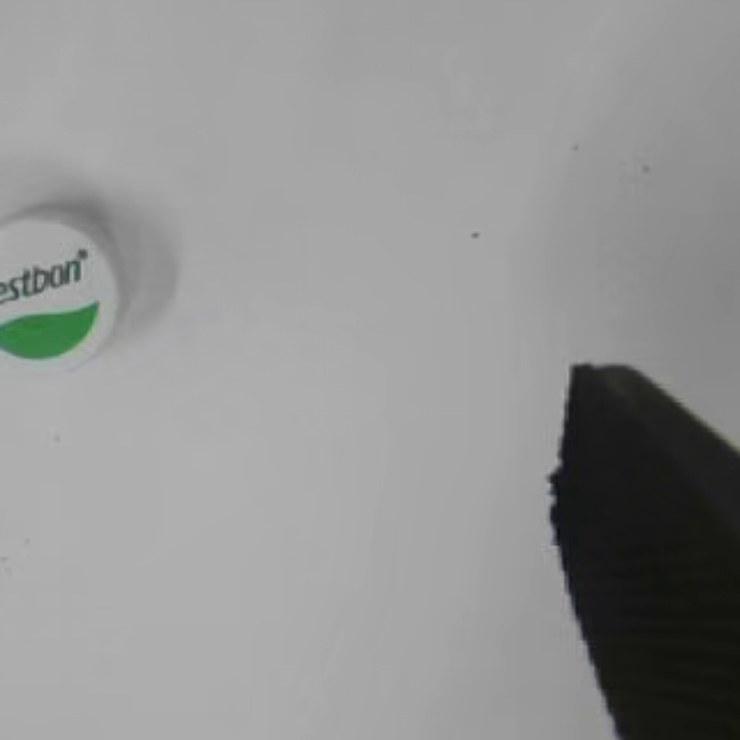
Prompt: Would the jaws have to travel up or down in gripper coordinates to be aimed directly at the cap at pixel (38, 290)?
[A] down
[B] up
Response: A

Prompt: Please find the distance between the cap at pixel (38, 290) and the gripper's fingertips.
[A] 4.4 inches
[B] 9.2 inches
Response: A

